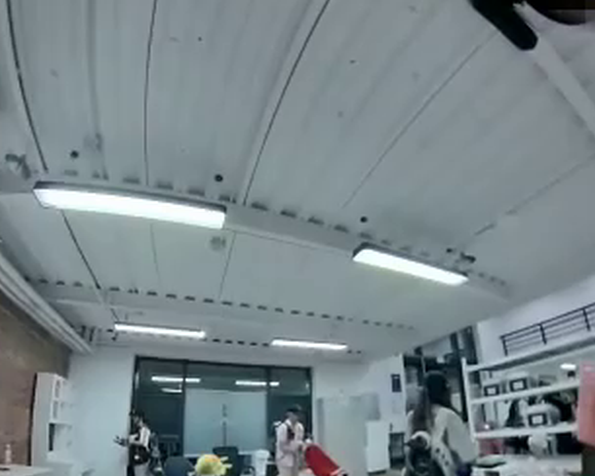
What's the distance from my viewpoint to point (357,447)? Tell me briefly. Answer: About 4.2m from the camera.
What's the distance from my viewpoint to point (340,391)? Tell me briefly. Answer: About 4.3m from the camera.
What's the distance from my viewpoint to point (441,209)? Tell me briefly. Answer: About 2.3m from the camera.
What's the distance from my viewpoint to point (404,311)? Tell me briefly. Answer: About 4.0m from the camera.
